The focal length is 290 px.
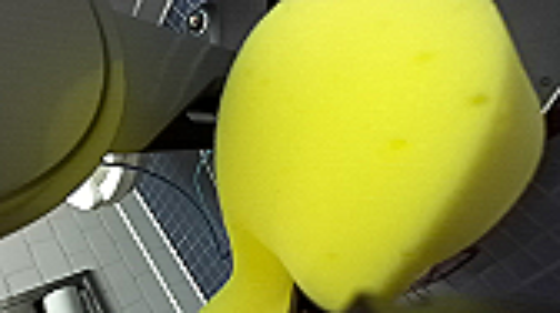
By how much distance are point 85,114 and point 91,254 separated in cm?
119.8

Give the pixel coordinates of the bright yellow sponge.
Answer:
(375,151)

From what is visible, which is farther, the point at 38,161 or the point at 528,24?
the point at 528,24

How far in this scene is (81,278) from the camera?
1.023m

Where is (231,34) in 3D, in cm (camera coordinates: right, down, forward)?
(-7.9, -24.3, 56.9)

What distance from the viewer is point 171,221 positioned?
1.051m

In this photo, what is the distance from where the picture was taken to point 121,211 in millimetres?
1183

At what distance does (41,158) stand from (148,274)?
117.1 centimetres

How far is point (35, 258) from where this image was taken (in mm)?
1008

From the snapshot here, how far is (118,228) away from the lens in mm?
1176

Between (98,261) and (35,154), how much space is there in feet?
3.890

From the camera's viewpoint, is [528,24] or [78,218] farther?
[78,218]

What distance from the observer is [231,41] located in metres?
0.566

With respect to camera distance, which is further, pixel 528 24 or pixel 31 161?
pixel 528 24

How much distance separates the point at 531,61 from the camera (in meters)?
0.321

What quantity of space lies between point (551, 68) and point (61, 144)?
446mm

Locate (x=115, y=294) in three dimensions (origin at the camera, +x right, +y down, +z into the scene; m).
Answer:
(-0.559, 0.483, 1.029)

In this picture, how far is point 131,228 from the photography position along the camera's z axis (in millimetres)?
1159
